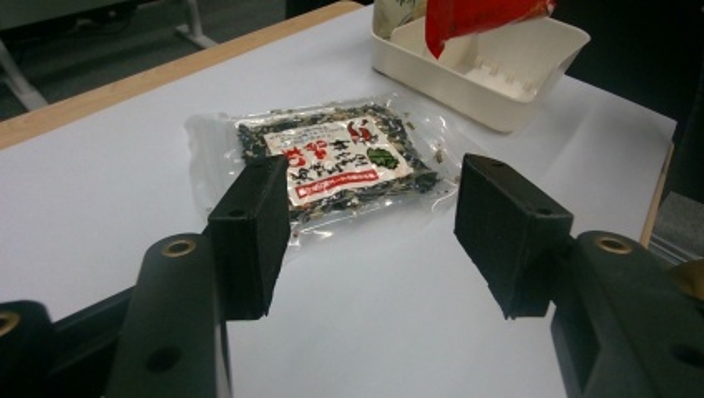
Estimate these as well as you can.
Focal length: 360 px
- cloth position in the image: cloth not found
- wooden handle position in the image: not in this picture
- more distant: pixel <615, 110> or pixel <100, 289>: pixel <615, 110>
- 3D distance between the tray at <490, 72> and pixel <611, 184>: 22 cm
